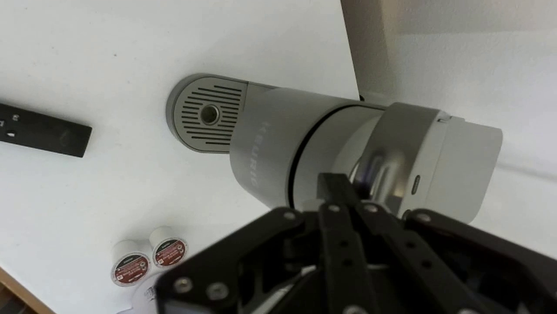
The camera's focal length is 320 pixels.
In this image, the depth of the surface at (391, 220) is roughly 4.7 in.
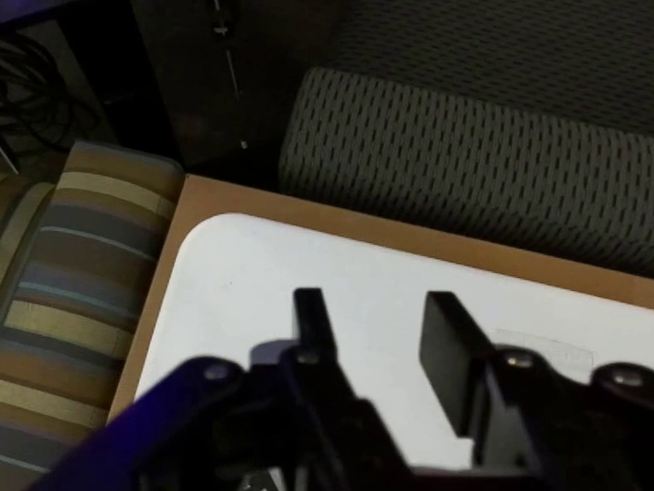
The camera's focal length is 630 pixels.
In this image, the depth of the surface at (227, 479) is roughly 4.7 in.
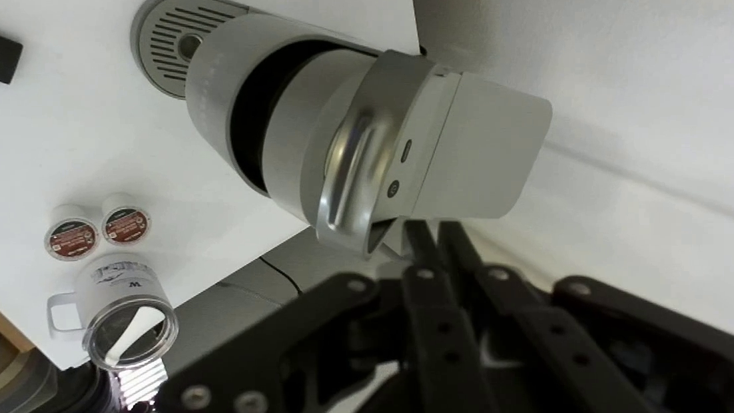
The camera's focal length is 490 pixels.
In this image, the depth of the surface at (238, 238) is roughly 26.0 in.
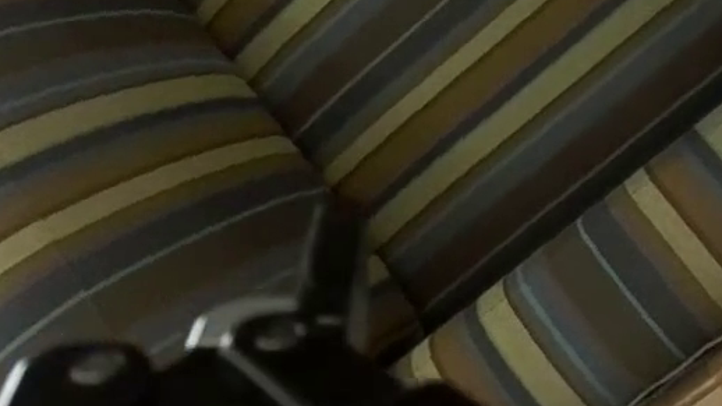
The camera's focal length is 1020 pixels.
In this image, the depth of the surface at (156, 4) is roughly 37.8 in.
